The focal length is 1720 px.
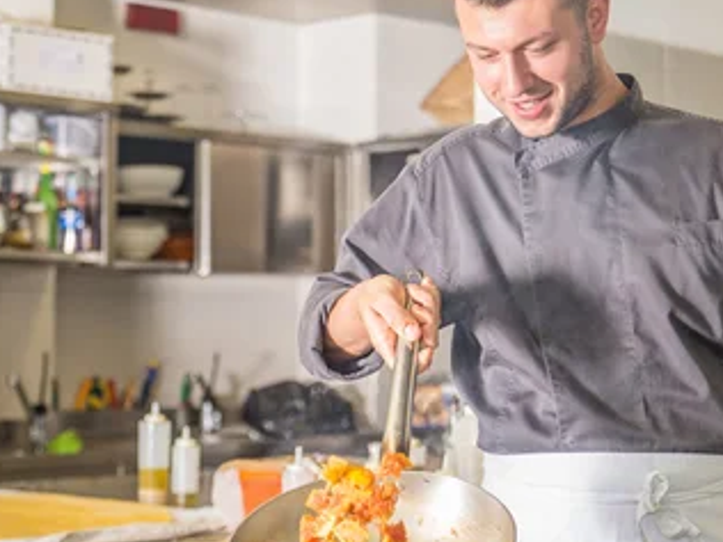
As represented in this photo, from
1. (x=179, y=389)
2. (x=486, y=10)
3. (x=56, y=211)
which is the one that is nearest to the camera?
(x=486, y=10)

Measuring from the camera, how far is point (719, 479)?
2.19 metres

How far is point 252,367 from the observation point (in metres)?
8.03

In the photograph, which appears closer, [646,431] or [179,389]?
[646,431]

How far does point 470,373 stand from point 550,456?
0.19m

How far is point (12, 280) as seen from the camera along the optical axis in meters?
6.60

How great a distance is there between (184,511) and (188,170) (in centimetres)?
396

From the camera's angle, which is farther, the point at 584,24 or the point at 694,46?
the point at 694,46

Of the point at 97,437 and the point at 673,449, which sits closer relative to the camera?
the point at 673,449

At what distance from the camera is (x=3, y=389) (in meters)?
6.63

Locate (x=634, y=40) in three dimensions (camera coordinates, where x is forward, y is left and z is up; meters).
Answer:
(4.20, -0.67, 0.57)

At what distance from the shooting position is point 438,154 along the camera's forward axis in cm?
244

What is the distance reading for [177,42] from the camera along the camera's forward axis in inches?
306

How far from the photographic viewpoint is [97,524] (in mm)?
3298

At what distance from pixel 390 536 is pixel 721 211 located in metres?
0.70

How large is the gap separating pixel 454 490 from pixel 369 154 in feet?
19.6

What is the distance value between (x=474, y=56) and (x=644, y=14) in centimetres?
216

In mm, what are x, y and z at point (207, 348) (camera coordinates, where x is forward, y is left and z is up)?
(7832, 702, -354)

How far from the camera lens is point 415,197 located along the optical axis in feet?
7.98

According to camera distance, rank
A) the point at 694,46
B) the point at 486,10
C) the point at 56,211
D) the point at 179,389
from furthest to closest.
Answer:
the point at 179,389 > the point at 56,211 > the point at 694,46 > the point at 486,10

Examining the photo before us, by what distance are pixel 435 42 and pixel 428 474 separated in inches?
253

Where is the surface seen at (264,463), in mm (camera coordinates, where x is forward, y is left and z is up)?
(3534, 200, -395)

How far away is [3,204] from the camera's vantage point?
626cm
